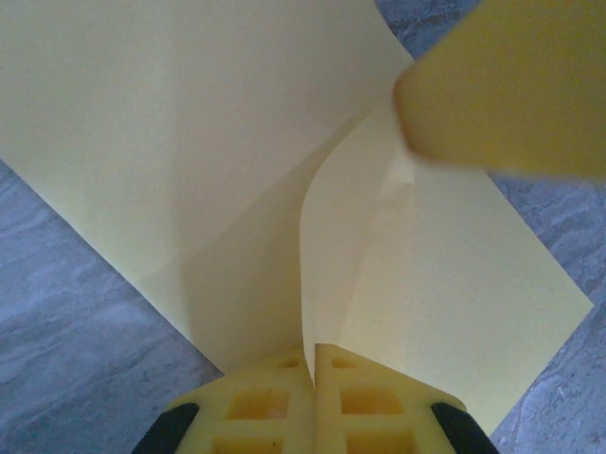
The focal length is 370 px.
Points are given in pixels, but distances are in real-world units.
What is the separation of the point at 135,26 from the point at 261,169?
4.0 cm

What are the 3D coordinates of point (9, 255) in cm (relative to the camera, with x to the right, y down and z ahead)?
(-5.5, 0.5, 6.8)

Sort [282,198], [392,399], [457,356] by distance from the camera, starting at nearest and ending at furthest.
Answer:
[392,399] → [282,198] → [457,356]

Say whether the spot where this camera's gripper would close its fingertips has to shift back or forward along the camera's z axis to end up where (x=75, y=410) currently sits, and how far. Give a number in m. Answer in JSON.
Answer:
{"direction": "back", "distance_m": 0.020}

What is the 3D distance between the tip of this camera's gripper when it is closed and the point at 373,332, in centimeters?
2.0

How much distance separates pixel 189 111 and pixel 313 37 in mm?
38

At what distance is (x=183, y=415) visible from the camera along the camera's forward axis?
6.1 centimetres

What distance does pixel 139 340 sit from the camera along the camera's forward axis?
7.8cm

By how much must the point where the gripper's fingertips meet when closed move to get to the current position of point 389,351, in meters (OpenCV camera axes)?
(0.022, 0.000, 0.012)

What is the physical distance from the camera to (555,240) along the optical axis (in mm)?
139

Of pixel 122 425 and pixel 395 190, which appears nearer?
pixel 122 425

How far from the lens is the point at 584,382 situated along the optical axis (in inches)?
5.80

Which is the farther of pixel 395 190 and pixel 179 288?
pixel 395 190

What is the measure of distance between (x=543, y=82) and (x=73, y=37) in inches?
3.23

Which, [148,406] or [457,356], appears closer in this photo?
[148,406]

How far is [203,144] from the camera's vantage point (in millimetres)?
83

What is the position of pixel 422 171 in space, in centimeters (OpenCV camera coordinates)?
(3.4, -1.6, 10.9)

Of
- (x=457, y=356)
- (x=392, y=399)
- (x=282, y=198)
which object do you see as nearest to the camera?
(x=392, y=399)

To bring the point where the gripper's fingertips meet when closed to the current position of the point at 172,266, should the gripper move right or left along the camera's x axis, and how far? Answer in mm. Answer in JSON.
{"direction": "left", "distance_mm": 30}

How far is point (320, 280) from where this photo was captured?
0.312 feet

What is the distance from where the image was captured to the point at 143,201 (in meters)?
0.08

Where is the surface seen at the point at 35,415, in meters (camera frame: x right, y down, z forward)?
(-0.052, 0.036, 0.070)

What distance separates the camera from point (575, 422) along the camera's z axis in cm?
14.4

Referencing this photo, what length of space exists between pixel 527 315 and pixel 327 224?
8.8cm

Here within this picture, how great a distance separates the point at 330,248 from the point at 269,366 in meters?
0.03

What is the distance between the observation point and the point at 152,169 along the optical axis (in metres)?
0.08

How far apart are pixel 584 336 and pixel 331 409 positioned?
137mm
